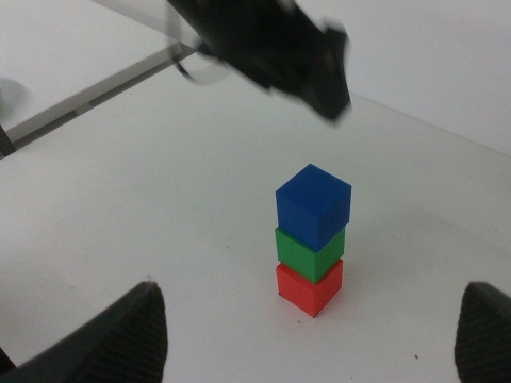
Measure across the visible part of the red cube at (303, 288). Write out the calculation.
True size ≈ 6.5 cm
Edges: (279, 290), (340, 287)
Apparent size = √((340 − 279)² + (290 − 287)²) = 61 px
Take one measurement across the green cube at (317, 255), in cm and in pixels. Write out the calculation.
True size ≈ 6.3 cm
Edges: (278, 255), (341, 255)
Apparent size = 341 − 278 = 63 px
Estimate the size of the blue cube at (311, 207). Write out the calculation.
True size ≈ 6.7 cm
Edges: (293, 237), (332, 175)
Apparent size = √((332 − 293)² + (237 − 175)²) = 73 px
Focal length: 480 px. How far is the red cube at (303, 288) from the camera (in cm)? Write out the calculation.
Distance from the camera = focal length × true size / apparent size = 480 × 6.5 / 61 = 51.1 cm
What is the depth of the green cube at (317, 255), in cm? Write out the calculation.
Distance from the camera = focal length × true size / apparent size = 480 × 6.3 / 63 = 48.0 cm
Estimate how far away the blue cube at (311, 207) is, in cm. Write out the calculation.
Distance from the camera = focal length × true size / apparent size = 480 × 6.7 / 73 = 44.1 cm
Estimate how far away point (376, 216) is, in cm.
60.2
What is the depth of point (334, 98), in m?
0.318
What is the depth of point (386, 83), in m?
0.736
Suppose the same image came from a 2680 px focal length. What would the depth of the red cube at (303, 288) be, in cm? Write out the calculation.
Distance from the camera = focal length × true size / apparent size = 2680 × 6.5 / 61 = 285.6 cm
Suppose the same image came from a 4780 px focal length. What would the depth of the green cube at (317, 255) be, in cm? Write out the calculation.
Distance from the camera = focal length × true size / apparent size = 4780 × 6.3 / 63 = 478.0 cm
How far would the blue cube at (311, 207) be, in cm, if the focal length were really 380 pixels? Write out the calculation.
Distance from the camera = focal length × true size / apparent size = 380 × 6.7 / 73 = 34.9 cm
